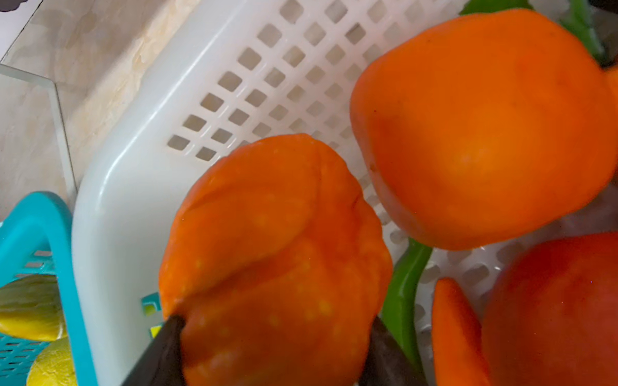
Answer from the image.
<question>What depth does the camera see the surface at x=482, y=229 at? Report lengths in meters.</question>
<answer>The camera is 0.107m from the surface at x=482, y=229.</answer>
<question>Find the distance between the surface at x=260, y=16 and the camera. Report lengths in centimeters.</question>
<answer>Maybe 10.2cm.</answer>
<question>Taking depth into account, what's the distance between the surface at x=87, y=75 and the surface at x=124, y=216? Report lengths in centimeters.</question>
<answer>Looks like 26.4cm.</answer>
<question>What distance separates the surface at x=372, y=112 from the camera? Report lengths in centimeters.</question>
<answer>I'd say 11.3cm.</answer>
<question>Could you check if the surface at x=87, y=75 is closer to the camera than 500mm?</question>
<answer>Yep</answer>
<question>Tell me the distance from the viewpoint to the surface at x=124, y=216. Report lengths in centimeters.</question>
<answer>The surface at x=124, y=216 sits about 12.9cm away.</answer>
